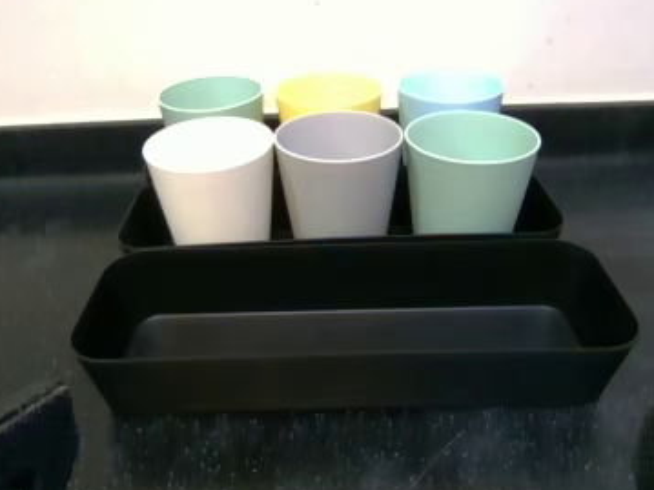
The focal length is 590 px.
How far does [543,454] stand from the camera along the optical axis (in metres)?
0.269

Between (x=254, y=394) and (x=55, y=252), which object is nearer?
(x=254, y=394)

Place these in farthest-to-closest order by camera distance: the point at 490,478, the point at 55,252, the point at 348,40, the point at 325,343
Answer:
the point at 348,40 → the point at 55,252 → the point at 325,343 → the point at 490,478

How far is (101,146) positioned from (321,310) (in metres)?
0.299

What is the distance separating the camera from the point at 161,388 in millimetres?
283

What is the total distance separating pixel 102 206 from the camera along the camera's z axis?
1.609 feet

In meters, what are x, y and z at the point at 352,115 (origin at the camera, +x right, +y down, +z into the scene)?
(0.017, -0.088, 0.402)

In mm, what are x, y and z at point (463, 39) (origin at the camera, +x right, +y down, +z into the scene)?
(122, -184, 526)

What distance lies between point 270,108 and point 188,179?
0.743 ft

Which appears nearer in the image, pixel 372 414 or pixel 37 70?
pixel 372 414

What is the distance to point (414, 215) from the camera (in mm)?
389

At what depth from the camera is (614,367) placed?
0.278 metres

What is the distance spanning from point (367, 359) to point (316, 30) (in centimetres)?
34.8

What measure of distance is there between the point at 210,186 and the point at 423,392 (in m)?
0.164

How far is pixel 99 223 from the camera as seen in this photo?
0.466 meters

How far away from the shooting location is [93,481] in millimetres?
262

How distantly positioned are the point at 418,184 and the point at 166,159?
0.528 ft

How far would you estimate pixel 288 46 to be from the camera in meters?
0.527

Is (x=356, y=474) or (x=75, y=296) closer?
(x=356, y=474)

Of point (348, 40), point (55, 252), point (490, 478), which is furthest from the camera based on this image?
point (348, 40)

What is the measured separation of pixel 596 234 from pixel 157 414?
328 mm

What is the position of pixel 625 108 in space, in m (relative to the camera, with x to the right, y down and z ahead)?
(0.272, -0.124, 0.534)

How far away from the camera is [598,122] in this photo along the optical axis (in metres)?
0.539
